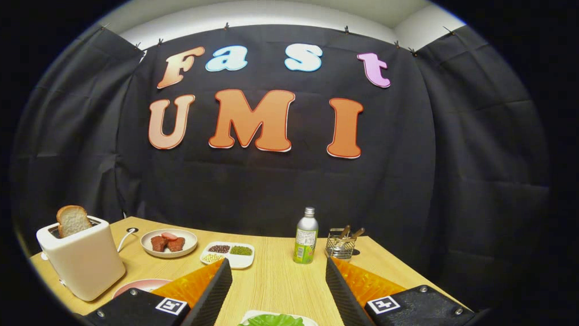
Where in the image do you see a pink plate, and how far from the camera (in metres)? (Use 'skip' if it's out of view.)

141,286, 0.211 m

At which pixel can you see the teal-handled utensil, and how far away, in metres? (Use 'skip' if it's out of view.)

skip

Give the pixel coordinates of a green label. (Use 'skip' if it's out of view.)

306,236

